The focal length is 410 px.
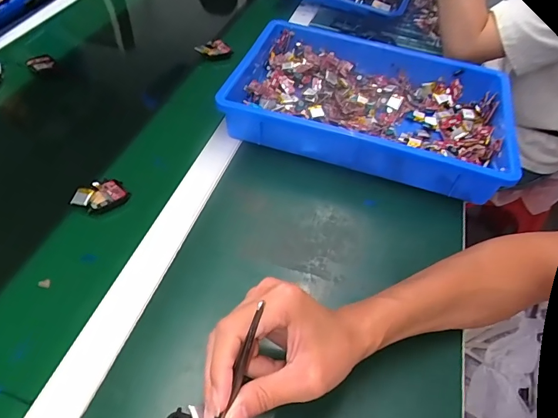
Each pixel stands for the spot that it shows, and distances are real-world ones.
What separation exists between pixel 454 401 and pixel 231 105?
388 millimetres

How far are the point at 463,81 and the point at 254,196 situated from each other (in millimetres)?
373

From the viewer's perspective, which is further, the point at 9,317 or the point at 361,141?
the point at 361,141

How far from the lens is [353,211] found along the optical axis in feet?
1.627

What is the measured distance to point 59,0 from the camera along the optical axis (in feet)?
2.601

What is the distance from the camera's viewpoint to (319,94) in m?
0.608

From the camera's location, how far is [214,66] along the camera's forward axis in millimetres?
696

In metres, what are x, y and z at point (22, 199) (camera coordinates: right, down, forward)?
(-0.756, -0.029, 1.213)

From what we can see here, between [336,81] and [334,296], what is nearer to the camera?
[334,296]

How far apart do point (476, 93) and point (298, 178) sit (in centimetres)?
31.3

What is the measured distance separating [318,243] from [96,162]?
99.4 centimetres

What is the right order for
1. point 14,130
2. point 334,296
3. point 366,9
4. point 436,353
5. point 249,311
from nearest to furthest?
point 249,311 → point 436,353 → point 334,296 → point 366,9 → point 14,130

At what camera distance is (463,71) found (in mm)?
616

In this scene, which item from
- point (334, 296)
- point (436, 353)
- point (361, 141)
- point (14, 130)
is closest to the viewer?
point (436, 353)

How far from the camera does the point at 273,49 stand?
0.660 m

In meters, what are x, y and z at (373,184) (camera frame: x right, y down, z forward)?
(0.119, -0.031, 0.521)

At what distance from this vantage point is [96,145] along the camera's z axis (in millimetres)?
1225

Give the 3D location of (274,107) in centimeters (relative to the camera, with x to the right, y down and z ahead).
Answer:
(-0.6, -13.9, 56.1)

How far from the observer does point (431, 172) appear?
49.1 cm

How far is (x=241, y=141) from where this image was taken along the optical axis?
557 millimetres

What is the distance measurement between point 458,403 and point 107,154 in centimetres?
116.1

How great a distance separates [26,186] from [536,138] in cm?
131.2

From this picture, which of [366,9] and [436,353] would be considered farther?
[366,9]
